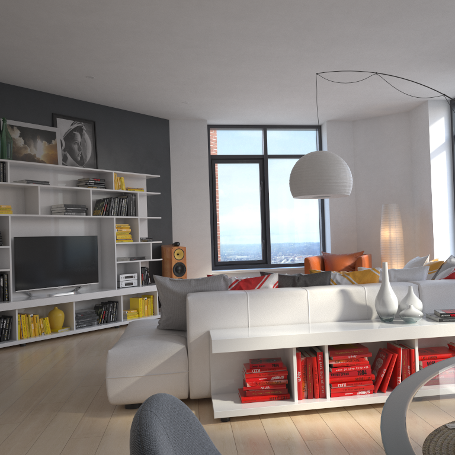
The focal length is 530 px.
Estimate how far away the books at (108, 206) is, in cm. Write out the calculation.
Edges: (108, 197), (106, 215)
Physical size ≈ 24.3 cm
Apparent size = √((108 - 106)² + (215 - 197)²) = 18 px
Depth = focal length × physical size / apparent size = 530 × 24.3 / 18 = 715.5 cm
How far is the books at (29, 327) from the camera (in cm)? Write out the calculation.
Edges: (28, 314), (29, 337)
Physical size ≈ 25.6 cm
Apparent size = √((29 - 28)² + (337 - 314)²) = 23 px
Depth = focal length × physical size / apparent size = 530 × 25.6 / 23 = 589.9 cm
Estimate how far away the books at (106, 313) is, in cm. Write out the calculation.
Edges: (106, 301), (105, 323)
Physical size ≈ 27.6 cm
Apparent size = √((106 - 105)² + (323 - 301)²) = 22 px
Depth = focal length × physical size / apparent size = 530 × 27.6 / 22 = 664.9 cm
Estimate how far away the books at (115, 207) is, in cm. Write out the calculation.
Edges: (116, 197), (115, 216)
Physical size ≈ 25.1 cm
Apparent size = √((116 - 115)² + (216 - 197)²) = 19 px
Depth = focal length × physical size / apparent size = 530 × 25.1 / 19 = 700.2 cm
